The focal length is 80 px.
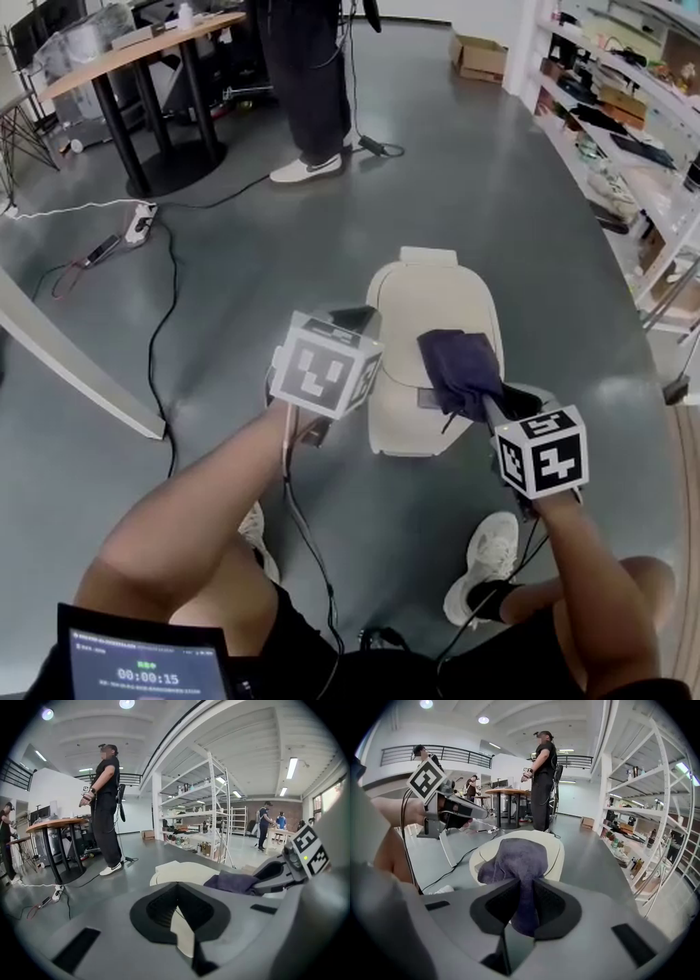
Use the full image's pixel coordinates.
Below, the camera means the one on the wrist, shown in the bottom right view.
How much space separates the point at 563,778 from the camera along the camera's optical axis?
4.316 metres

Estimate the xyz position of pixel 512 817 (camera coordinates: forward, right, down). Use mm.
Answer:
(2518, -430, -619)

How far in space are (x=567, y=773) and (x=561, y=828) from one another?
154.40 inches

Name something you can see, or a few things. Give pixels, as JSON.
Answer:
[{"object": "bin", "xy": [556, 849]}, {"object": "cloth", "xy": [517, 858]}]

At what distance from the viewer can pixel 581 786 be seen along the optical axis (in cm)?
405.7

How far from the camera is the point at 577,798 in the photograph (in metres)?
4.476

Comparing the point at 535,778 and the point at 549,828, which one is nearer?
the point at 535,778

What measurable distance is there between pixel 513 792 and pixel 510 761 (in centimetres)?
387.6

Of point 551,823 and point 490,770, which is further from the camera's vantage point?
point 490,770

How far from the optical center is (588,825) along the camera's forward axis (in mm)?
2196

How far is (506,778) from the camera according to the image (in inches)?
150.99

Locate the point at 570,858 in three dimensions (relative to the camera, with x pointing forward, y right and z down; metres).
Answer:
(0.852, 0.502, 0.242)

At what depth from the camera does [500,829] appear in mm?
1610

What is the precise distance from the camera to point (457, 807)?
139mm

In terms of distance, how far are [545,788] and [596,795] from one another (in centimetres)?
517.6

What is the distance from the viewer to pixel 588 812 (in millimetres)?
4378

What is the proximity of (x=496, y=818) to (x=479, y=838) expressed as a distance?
5.361ft

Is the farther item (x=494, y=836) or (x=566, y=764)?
(x=566, y=764)
